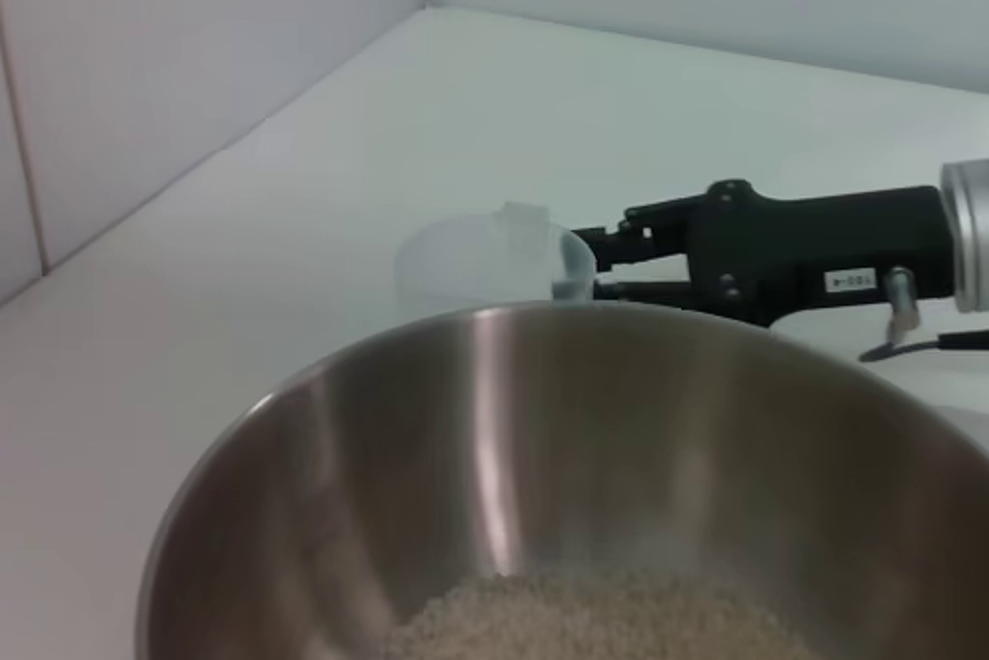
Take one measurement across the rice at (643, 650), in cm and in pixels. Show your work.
Actual size ~ 12.7 cm
Opposite edges: (384, 650), (810, 650)
Size in the image = 810 - 384 = 426 px
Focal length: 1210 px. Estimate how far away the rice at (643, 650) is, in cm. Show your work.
Distance from the camera = focal length * actual size / size in the image = 1210 * 12.7 / 426 = 36.1 cm
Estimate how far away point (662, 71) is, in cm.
76.7
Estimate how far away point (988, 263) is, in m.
0.418
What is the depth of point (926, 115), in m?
0.721
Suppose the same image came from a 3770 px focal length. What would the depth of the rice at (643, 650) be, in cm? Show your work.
Distance from the camera = focal length * actual size / size in the image = 3770 * 12.7 / 426 = 112.4 cm
